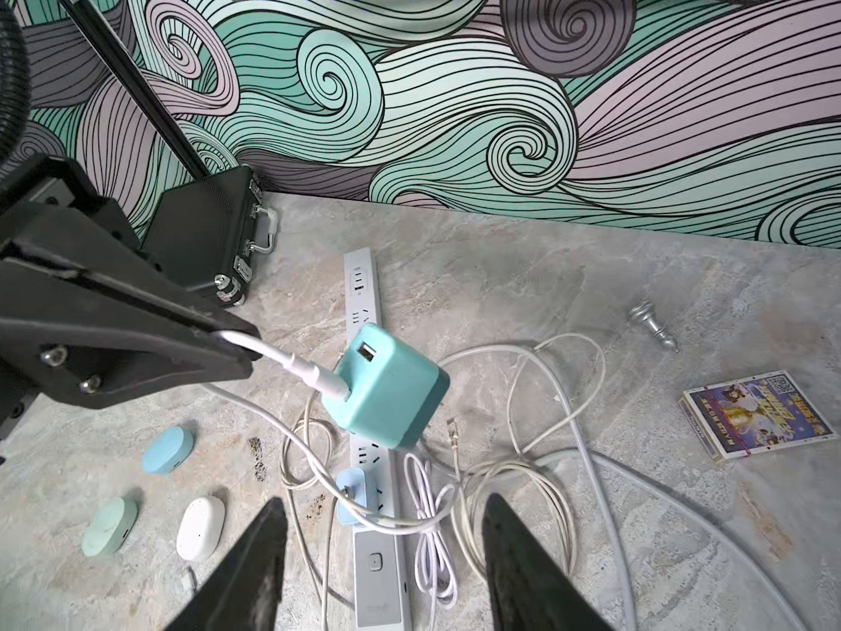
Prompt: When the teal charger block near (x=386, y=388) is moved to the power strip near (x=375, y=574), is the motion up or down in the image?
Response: Down

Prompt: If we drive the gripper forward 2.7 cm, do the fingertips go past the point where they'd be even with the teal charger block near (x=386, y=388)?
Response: No

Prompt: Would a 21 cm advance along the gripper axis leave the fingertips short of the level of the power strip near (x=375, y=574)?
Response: No

